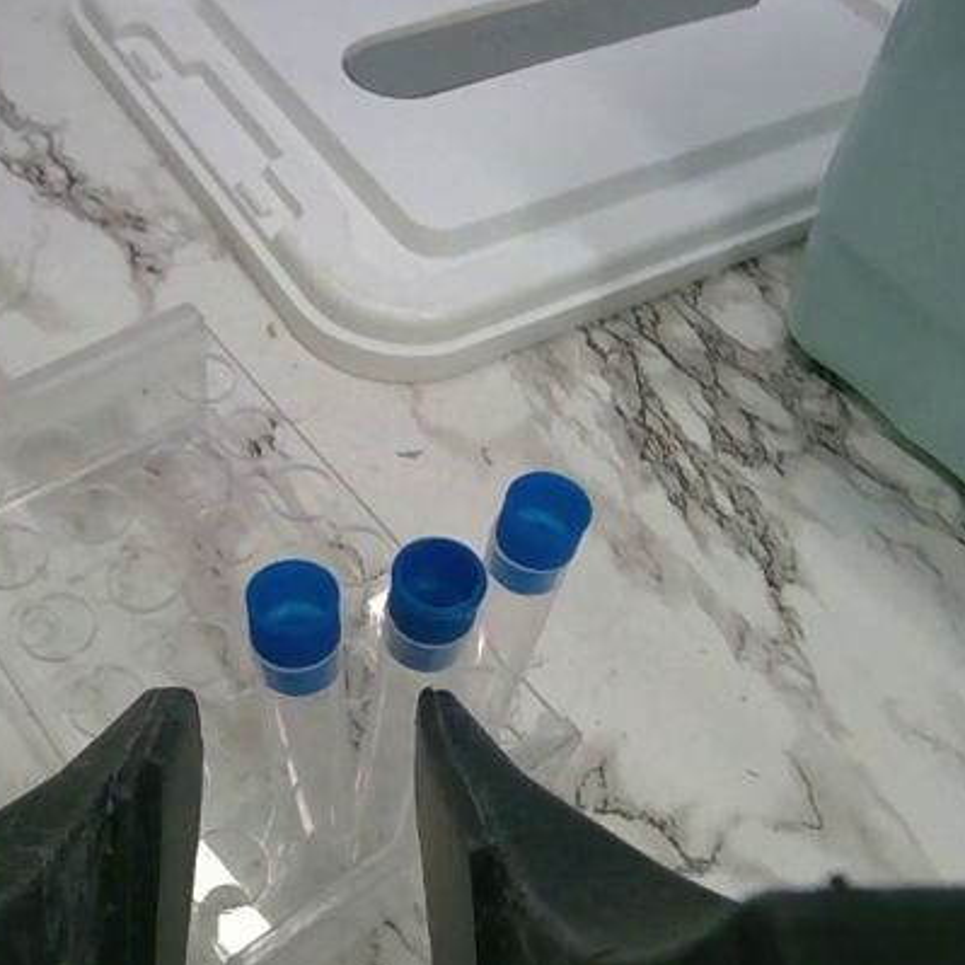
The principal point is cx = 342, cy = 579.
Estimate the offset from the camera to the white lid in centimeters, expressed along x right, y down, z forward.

3.1, -10.1, 29.4

